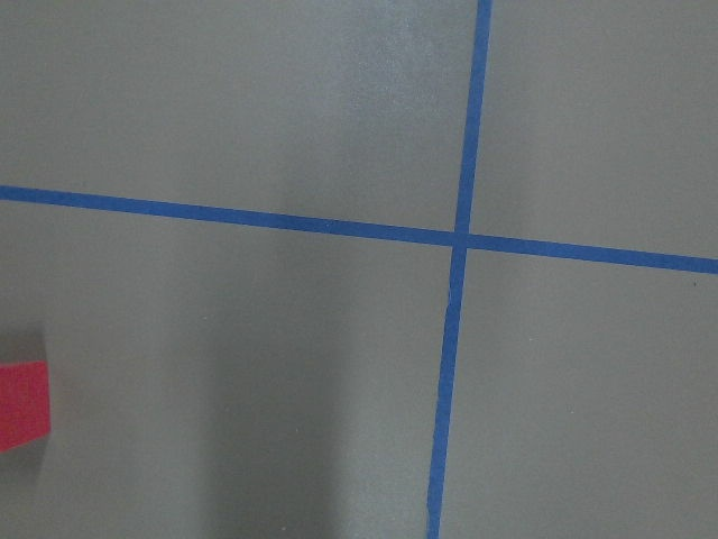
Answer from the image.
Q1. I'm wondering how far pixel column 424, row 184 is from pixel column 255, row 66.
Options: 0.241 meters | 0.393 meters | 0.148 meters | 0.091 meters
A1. 0.148 meters

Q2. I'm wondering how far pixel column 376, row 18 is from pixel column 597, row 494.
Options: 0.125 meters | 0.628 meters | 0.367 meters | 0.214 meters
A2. 0.367 meters

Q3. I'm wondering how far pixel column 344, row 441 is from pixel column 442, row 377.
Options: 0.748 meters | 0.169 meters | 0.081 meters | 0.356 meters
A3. 0.081 meters

